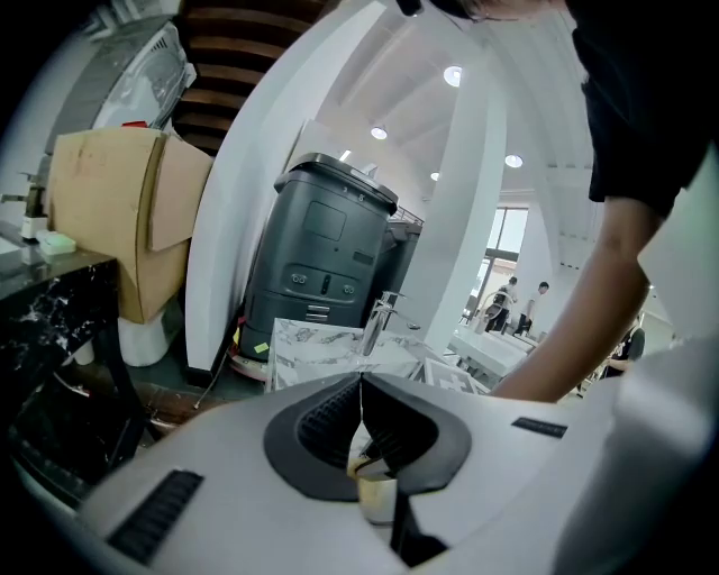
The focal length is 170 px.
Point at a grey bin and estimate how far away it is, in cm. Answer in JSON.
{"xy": [327, 253], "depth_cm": 67.2}
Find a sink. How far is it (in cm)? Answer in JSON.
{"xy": [320, 338], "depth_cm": 39.9}
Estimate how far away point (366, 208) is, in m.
0.700
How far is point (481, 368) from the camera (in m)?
0.617
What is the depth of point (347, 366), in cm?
35.7
